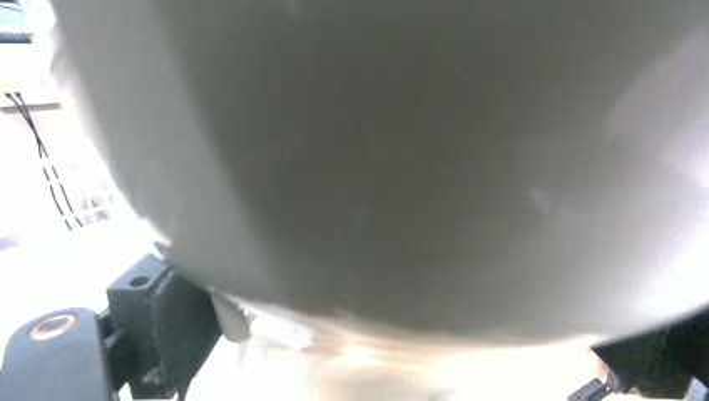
How far does the camera sit from the spot at (40, 142), in m? It's about 1.25 m away.
How far does the camera sit from the spot at (19, 197), in m? It's about 1.28 m away.
Measure the straight-line distance from the spot at (40, 142) to the spot at (19, 197). (Unit: m) It comes to 0.22 m.
